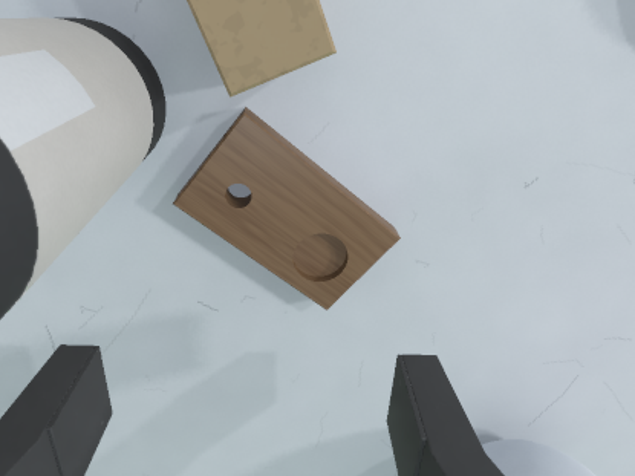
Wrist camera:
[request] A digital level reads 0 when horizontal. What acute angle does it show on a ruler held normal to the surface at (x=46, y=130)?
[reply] 0 degrees
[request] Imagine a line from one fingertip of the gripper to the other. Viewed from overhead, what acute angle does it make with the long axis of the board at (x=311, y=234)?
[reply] 38 degrees
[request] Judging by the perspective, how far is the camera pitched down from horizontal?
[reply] 63 degrees
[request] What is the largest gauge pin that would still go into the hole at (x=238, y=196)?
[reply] 8 mm
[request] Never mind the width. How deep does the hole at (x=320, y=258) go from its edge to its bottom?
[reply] 3 mm
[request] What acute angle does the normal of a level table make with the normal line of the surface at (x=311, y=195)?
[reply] 0 degrees
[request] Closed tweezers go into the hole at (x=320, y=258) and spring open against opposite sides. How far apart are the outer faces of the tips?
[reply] 17 mm
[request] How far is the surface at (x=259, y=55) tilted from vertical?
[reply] 90 degrees
